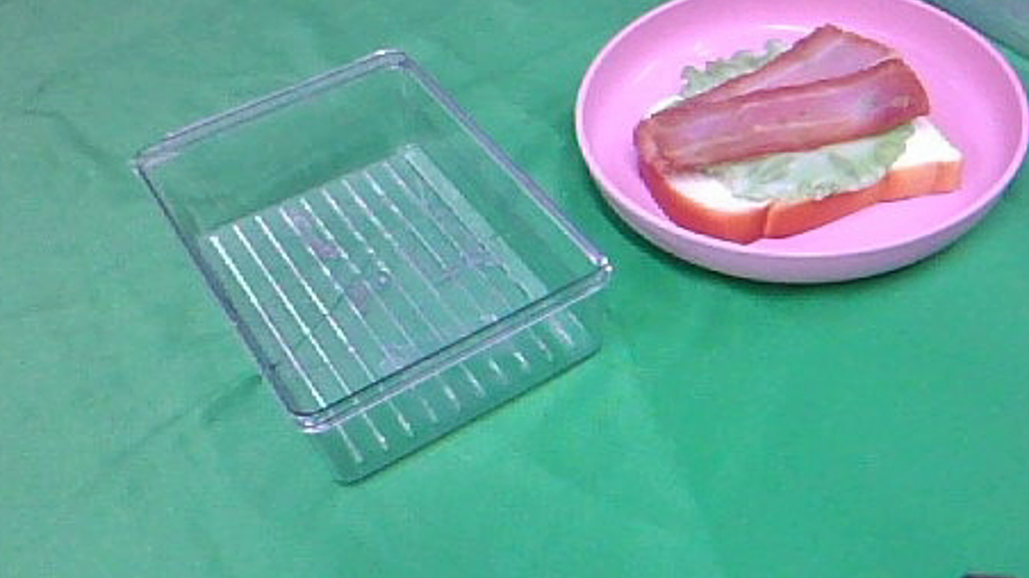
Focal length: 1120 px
> Taking the plate at (980, 98) as the fixed target, in which direction, right or left, must the sandwich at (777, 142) travel within the frame?
A) left B) right
B)
> Which 3D move takes the bacon at (873, 98) to the sandwich at (777, 142), stated as camera left/right, up/down and forward/back distances?
A) left by 45 mm, then up by 22 mm, then back by 11 mm B) left by 45 mm, then down by 22 mm, then back by 11 mm C) right by 45 mm, then down by 22 mm, then back by 11 mm D) right by 45 mm, then up by 22 mm, then back by 11 mm
B)
> Hey, quick question: would the sandwich be too wide for the gripper if the fingers open to 80 mm?
A) No B) Yes
B)
